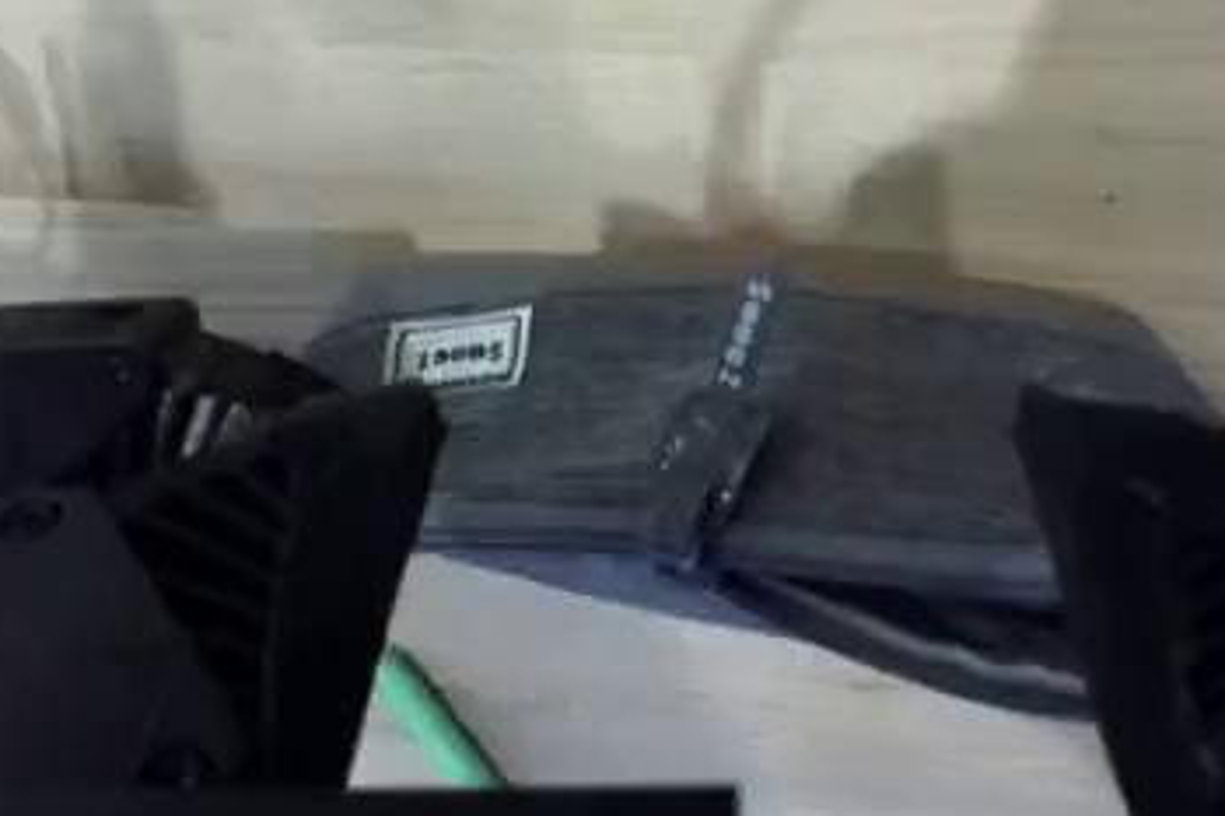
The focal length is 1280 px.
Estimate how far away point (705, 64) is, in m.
0.318
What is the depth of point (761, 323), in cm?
26.4
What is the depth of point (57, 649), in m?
0.121
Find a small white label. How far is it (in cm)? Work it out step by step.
Location: (442, 348)
Opposite edges: (385, 352), (528, 344)
Apparent size = sqrt((528 - 385)**2 + (352 - 344)**2) = 143 px
Physical size ~ 3.5 cm
Depth = focal length * physical size / apparent size = 1280 * 3.5 / 143 = 31.3 cm
